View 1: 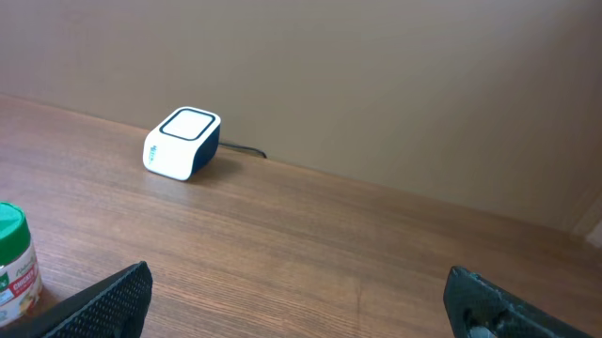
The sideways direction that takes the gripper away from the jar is right.
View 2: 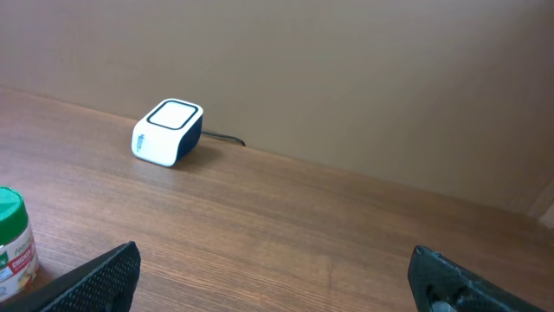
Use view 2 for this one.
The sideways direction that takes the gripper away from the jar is right.
